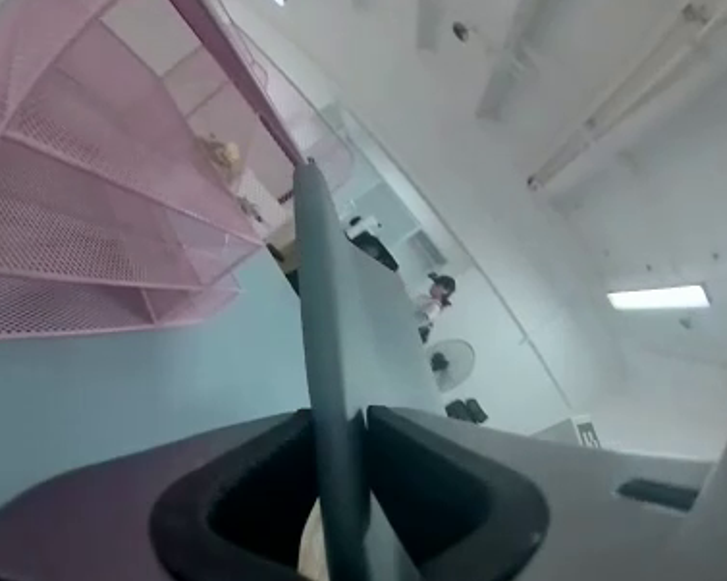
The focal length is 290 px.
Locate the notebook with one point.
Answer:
(342, 419)

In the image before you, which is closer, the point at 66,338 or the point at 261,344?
the point at 66,338

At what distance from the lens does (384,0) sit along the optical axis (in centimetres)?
267.1

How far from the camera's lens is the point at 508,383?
138.18 inches

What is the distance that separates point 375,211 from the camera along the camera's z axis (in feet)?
15.95

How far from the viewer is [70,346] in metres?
0.17

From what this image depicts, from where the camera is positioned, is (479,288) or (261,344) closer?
(261,344)

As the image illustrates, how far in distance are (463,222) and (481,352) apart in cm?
163.9

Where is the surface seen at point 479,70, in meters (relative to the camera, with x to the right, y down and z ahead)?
(1.397, -2.490, 2.728)

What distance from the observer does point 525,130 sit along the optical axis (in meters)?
2.98

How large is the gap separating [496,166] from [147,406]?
13.522ft

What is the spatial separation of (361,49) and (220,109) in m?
4.23

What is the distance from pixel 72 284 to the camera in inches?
7.70

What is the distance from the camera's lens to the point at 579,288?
3375 millimetres

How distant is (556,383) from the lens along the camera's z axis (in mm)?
3389

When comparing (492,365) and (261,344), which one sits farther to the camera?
(492,365)

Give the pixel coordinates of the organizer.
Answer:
[64, 207]

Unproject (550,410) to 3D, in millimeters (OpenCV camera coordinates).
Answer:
(2432, 1578, 3397)

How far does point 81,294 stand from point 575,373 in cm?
453.1
